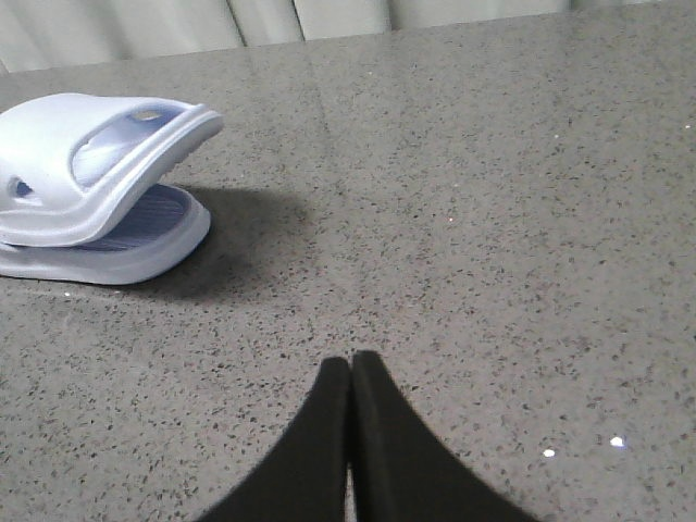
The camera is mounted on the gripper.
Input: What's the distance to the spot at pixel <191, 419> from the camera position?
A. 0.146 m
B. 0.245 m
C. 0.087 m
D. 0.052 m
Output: B
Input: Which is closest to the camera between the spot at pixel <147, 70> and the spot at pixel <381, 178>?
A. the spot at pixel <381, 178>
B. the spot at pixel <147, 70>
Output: A
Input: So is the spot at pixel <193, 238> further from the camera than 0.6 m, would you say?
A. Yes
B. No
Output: B
